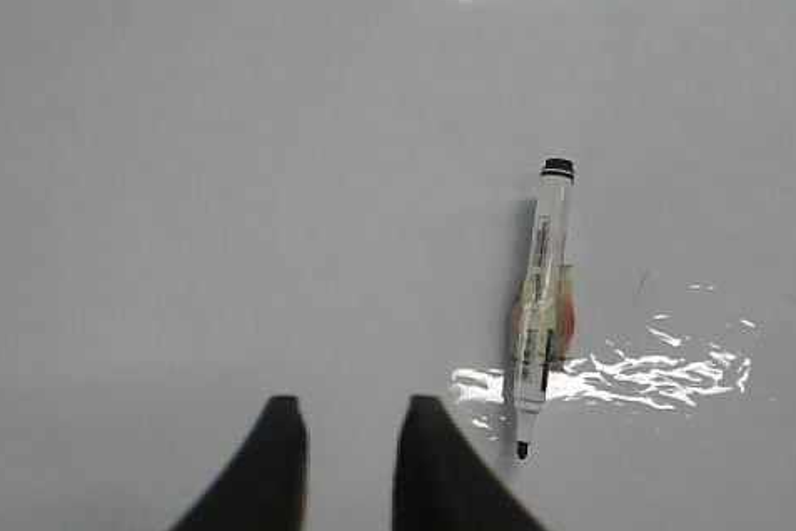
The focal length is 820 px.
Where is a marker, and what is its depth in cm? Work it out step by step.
Pixel: (536, 308)
Edges: (521, 458), (553, 159)
Size in the image = √((553 − 521)² + (458 − 159)²) = 301 px
Physical size ≈ 13.6 cm
Depth = focal length × physical size ÷ size in the image = 820 × 13.6 ÷ 301 = 37.0 cm
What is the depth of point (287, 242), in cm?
40.7
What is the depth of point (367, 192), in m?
0.411
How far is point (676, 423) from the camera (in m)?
0.383
